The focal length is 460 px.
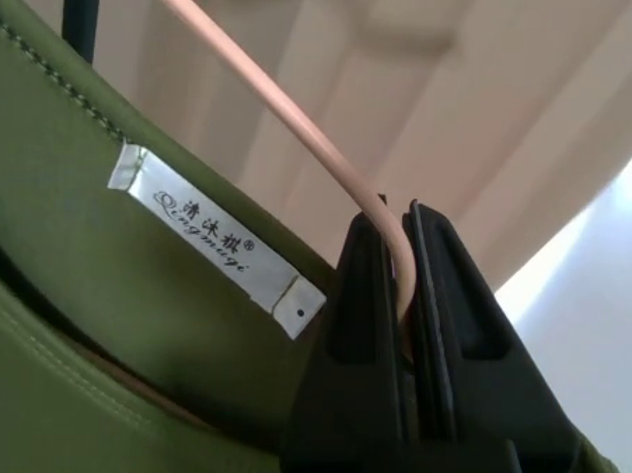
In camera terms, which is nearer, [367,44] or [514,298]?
[367,44]

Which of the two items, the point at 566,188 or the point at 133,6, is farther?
the point at 566,188

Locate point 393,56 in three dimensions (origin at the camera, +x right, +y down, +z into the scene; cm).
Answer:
(10.6, -24.8, 62.1)

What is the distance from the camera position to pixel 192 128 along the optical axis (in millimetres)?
618

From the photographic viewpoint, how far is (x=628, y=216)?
0.77 m

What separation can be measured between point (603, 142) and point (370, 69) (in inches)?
16.99

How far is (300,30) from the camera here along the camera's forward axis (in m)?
0.56

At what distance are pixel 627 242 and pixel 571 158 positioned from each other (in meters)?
0.19

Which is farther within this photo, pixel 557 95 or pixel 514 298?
pixel 514 298

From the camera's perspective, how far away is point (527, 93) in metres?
0.66

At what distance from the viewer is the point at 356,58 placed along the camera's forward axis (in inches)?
23.91

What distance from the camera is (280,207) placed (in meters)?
0.79

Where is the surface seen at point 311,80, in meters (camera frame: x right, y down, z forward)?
(-0.005, -0.209, 0.617)

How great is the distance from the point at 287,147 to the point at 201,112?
140 millimetres

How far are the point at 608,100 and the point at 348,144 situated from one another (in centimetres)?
41.5

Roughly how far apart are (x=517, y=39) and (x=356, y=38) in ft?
0.74

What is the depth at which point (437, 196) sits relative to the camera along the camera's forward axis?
81.4cm

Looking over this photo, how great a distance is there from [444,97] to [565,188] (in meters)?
0.32

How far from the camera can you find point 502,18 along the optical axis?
1.936 ft

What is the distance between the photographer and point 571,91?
0.66 meters

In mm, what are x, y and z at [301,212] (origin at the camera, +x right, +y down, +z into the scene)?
(-23, -43, 814)
